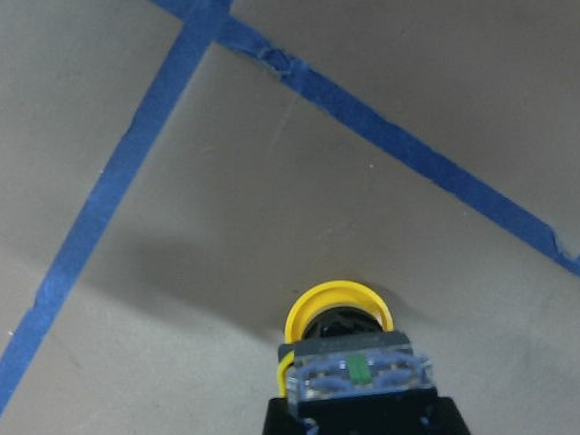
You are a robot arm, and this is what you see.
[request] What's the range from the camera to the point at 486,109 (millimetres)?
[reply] Looks like 188 millimetres.
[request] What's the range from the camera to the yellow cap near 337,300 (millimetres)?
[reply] Looks like 193 millimetres.
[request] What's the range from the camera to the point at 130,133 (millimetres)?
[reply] Looks like 188 millimetres.
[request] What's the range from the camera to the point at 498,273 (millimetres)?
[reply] Looks like 199 millimetres.
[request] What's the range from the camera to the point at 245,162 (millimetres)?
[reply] Looks like 190 millimetres.
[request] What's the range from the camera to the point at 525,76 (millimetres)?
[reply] Looks like 186 millimetres.
